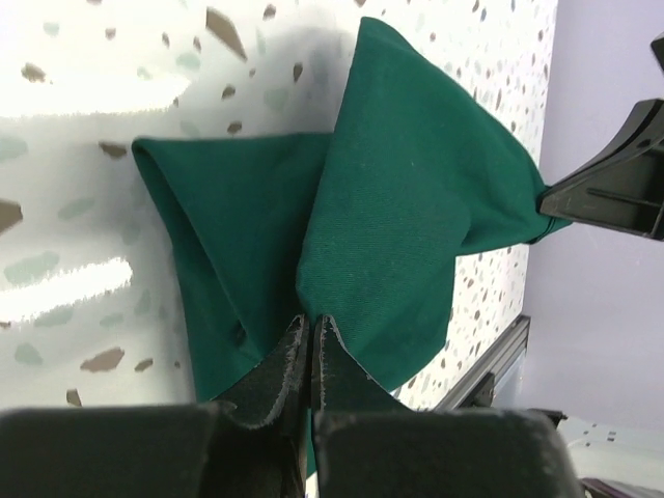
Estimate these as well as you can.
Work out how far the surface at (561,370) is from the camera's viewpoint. Depth: 83.0 cm.
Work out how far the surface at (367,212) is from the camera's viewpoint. Depth: 18.4 cm.
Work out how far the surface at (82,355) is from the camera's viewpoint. Depth: 20.3 cm.
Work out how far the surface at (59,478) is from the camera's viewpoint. Depth: 3.0 cm.
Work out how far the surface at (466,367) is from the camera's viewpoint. Depth: 63.1 cm.
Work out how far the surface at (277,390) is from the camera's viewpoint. Depth: 8.1 cm.
